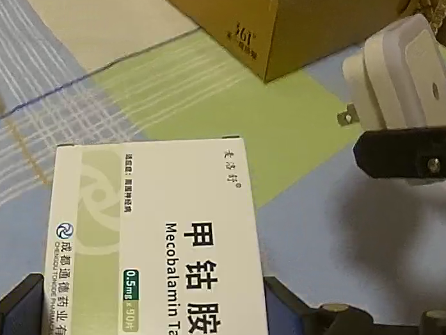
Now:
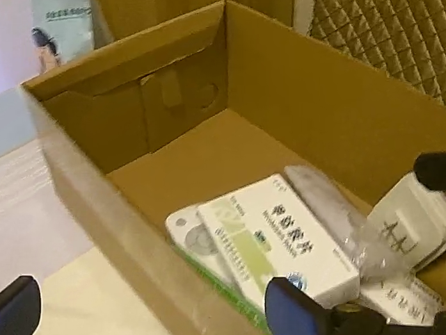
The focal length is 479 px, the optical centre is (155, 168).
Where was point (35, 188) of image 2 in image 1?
out of view
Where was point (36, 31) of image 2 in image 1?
out of view
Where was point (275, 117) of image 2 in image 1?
out of view
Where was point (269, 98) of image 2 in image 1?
out of view
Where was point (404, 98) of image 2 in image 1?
out of view
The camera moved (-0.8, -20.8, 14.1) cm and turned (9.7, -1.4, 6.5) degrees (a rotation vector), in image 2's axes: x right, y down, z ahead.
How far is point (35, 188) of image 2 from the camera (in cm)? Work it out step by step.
In image 1: out of view, so can't triangulate
Estimated depth ≈ 44.8 cm
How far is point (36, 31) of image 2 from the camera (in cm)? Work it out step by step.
In image 1: out of view, so can't triangulate
Estimated depth ≈ 44.8 cm
